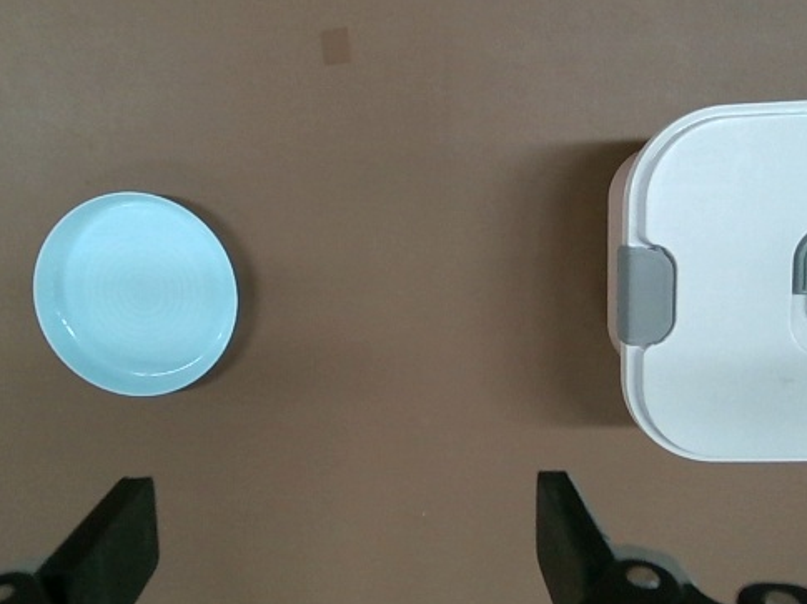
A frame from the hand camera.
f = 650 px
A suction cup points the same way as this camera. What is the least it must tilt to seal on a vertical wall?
about 77°
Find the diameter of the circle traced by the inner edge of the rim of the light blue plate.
about 17.0 cm
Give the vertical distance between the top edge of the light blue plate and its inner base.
about 1.3 cm
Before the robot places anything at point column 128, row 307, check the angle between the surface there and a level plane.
about 2°
